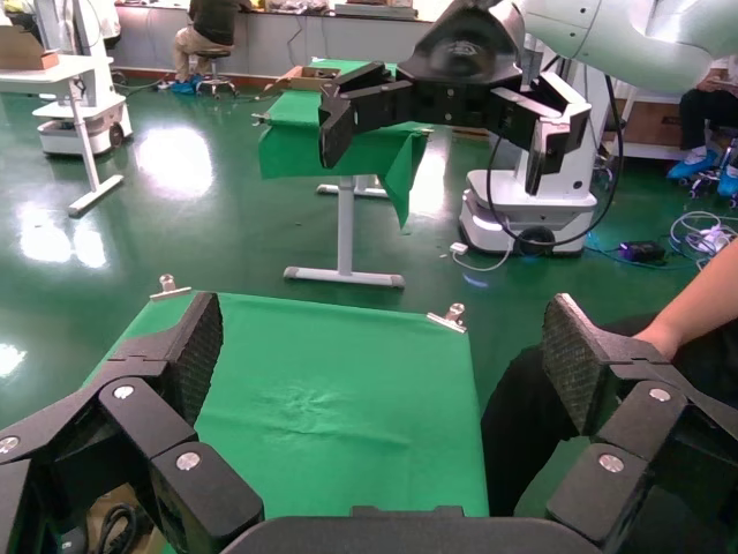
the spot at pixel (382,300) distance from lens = 2147 mm
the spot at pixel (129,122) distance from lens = 3914 mm
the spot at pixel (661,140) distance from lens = 3388 mm
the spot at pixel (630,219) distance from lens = 2923 mm
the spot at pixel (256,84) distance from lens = 5024 mm
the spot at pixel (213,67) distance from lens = 4909 mm
